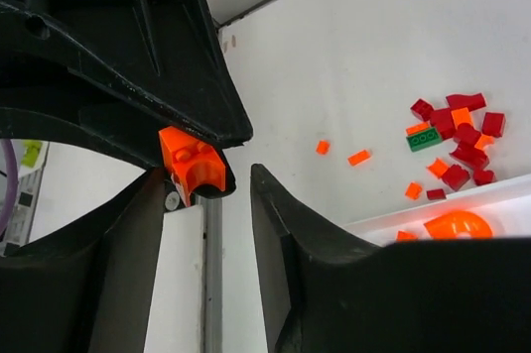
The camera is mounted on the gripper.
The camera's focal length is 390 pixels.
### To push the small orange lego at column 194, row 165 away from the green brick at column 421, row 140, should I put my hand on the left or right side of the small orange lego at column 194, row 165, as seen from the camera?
Right.

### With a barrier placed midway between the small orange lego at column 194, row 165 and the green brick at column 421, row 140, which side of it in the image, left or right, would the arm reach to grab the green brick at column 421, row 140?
Right.

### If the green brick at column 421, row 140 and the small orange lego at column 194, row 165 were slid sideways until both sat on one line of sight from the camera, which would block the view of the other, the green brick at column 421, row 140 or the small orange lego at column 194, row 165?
The small orange lego.

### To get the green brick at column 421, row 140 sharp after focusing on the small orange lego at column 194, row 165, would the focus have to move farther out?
Yes.

